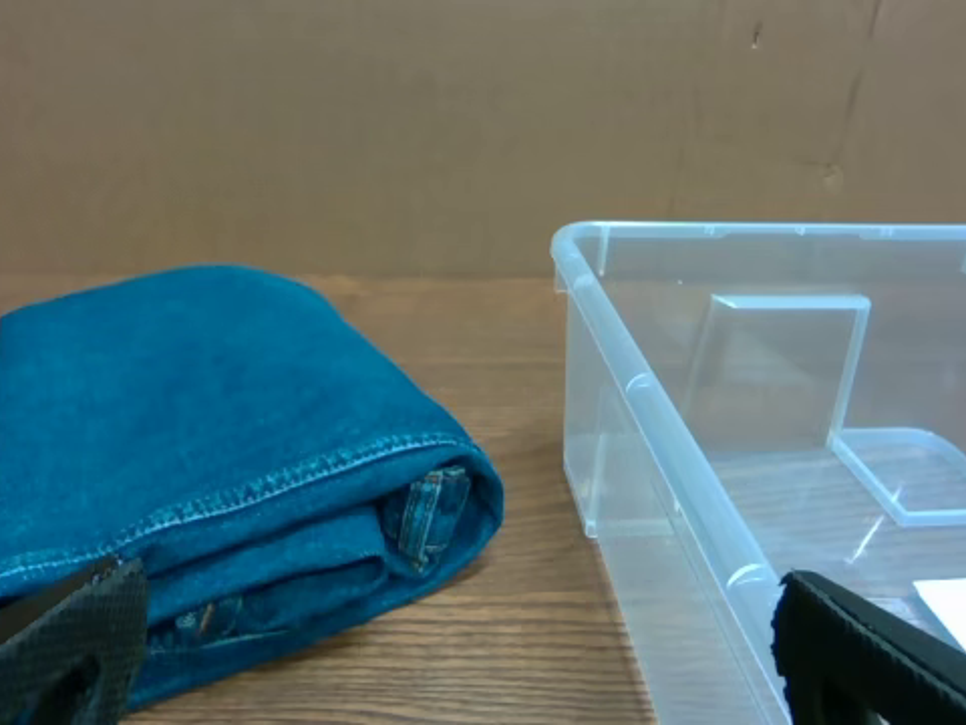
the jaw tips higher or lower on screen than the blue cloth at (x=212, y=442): lower
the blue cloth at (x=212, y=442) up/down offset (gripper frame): 9.0 cm down
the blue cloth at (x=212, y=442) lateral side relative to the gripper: left
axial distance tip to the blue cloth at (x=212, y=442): 17.9 cm
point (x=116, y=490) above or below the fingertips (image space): above
